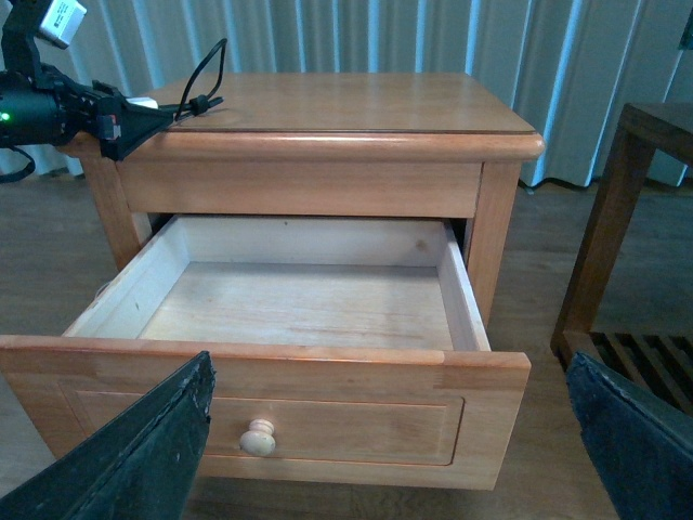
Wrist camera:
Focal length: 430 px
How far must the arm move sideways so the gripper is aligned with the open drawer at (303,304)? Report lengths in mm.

left: 60

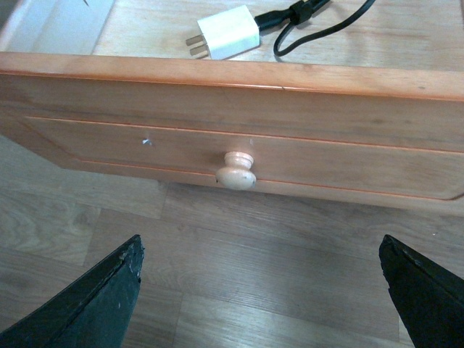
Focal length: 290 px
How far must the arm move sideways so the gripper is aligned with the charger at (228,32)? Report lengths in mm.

left: 12

